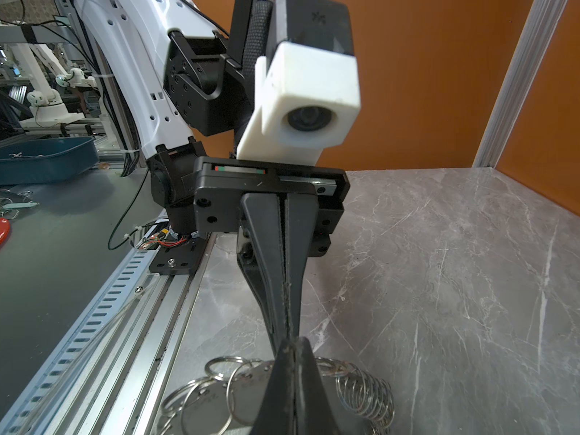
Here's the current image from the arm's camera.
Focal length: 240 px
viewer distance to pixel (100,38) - 29.4 cm
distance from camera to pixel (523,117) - 60.5 cm
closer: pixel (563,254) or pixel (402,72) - Pixel (563,254)
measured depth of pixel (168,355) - 27.6 cm
